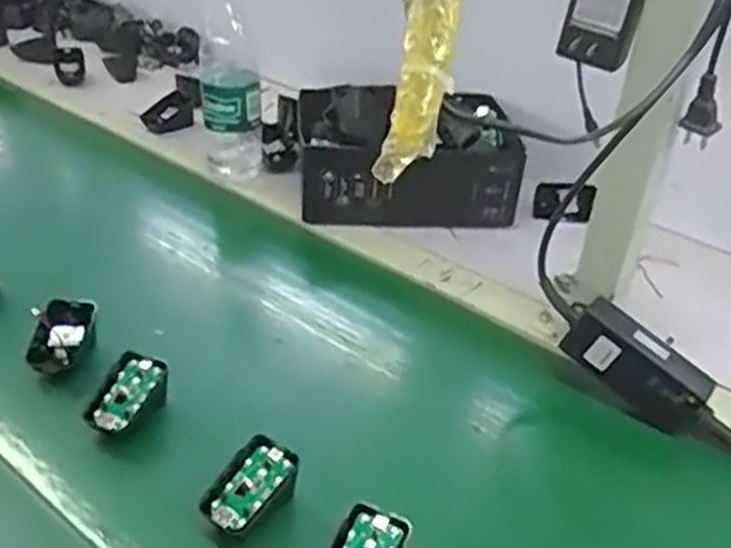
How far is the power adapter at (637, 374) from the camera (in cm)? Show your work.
Edge pixels: (577, 320), (698, 416)
True size ≈ 12.5 cm
Size in the image = √((698 − 577)² + (416 − 320)²) = 154 px
Focal length ≈ 790 px
Depth = focal length × true size ÷ size in the image = 790 × 12.5 ÷ 154 = 64.1 cm
